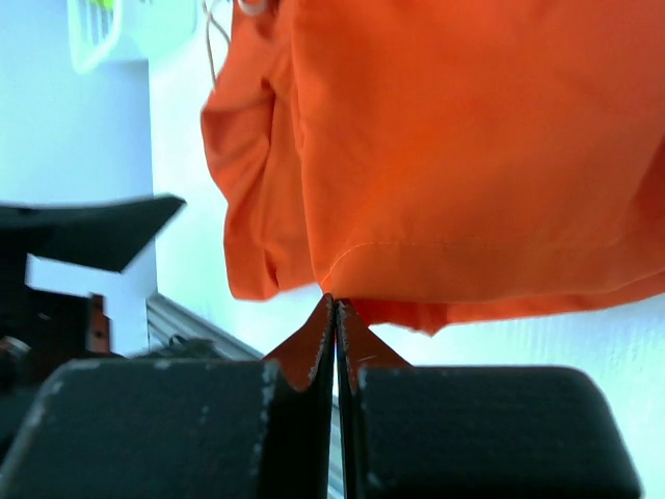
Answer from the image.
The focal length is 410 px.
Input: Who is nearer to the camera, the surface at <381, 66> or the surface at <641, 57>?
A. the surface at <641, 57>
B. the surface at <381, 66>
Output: A
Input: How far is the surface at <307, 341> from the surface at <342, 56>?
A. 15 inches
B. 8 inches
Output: B
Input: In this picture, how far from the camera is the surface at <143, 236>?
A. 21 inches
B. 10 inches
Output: B
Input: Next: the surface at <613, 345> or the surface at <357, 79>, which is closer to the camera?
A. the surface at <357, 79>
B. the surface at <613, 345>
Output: B
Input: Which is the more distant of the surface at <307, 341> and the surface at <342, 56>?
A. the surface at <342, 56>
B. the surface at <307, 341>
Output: A
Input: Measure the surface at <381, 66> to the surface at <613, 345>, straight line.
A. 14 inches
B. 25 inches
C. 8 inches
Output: C
